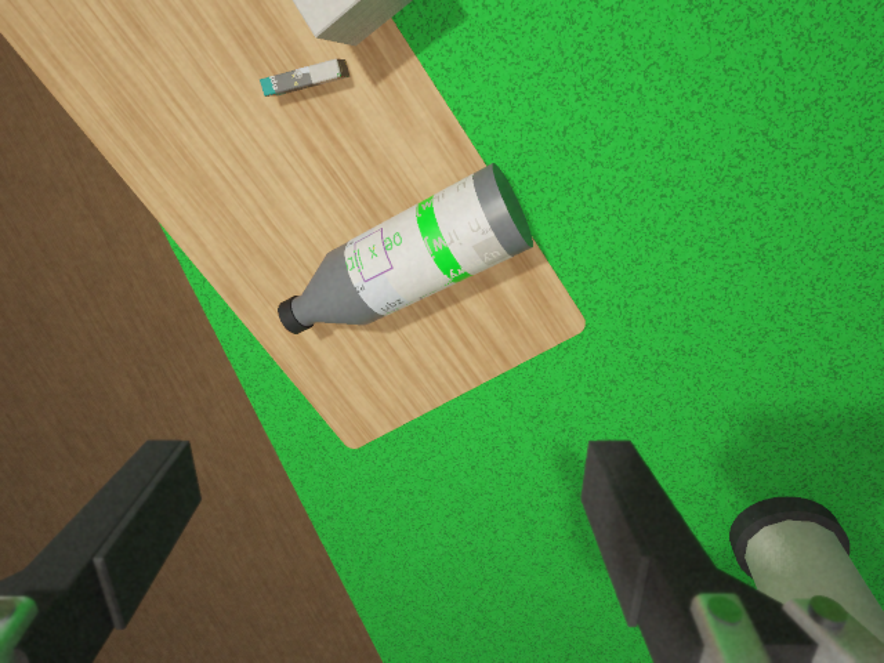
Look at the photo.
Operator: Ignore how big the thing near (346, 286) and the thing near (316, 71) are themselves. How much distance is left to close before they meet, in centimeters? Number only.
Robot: 10.2
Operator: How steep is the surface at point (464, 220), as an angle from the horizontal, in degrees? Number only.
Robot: 18
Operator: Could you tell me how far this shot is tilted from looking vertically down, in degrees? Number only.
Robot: 27
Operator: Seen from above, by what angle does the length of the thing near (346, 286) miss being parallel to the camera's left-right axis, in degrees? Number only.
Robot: 29
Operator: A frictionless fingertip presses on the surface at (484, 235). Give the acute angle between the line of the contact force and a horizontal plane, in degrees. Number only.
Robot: 82
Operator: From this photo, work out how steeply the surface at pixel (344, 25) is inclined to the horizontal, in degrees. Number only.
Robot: 90
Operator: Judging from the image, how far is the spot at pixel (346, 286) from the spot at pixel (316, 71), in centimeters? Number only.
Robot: 15.3
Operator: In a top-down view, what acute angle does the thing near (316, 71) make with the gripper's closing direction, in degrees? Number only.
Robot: 13
